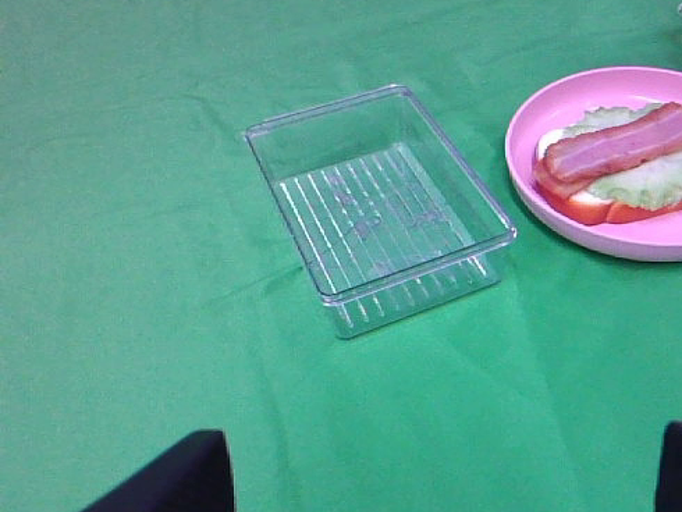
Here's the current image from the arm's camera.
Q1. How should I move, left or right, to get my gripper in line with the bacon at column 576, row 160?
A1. right

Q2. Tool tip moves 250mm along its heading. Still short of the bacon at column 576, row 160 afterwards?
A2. yep

